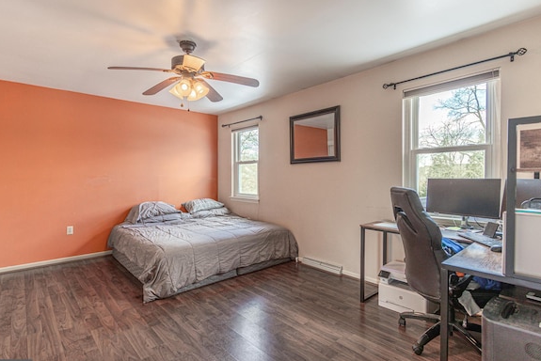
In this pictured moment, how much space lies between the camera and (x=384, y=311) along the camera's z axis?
2.44m

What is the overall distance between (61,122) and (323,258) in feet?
13.1

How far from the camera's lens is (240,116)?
4.87 meters

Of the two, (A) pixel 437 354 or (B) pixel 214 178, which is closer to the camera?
(A) pixel 437 354

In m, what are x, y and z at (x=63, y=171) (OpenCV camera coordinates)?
(-2.88, -0.12, 3.79)

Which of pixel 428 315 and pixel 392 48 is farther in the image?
pixel 392 48

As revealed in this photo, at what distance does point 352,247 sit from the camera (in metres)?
3.26

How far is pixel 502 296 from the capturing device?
1551 mm

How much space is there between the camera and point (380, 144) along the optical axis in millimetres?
2991

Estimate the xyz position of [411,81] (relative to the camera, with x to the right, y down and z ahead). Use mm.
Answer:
(1401, -986, 2740)

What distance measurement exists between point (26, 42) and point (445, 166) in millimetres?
3987

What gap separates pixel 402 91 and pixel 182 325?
2.99 m

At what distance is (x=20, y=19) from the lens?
6.78ft

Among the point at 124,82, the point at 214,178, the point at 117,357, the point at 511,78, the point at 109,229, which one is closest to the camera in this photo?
the point at 117,357

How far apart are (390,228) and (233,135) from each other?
3402mm

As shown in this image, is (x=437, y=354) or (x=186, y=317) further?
(x=186, y=317)

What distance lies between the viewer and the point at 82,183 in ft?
12.9

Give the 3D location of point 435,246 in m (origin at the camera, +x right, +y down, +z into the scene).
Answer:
(1.05, 0.43, 1.77)

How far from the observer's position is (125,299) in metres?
2.69

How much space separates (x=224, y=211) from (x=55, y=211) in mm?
2426

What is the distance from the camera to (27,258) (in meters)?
3.54

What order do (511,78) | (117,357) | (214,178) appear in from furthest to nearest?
(214,178)
(511,78)
(117,357)

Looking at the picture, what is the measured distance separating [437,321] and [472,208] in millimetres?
924
